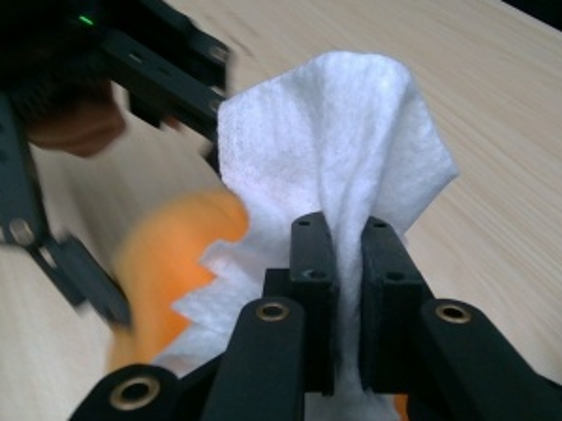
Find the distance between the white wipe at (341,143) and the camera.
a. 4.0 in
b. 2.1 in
a
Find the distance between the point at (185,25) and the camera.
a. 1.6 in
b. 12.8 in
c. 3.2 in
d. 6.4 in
d
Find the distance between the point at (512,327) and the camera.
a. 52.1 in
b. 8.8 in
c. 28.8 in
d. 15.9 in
b
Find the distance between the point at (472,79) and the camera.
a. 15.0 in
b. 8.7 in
a
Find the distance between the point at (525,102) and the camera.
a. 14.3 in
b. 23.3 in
a
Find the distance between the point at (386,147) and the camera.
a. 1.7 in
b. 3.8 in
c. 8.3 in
b
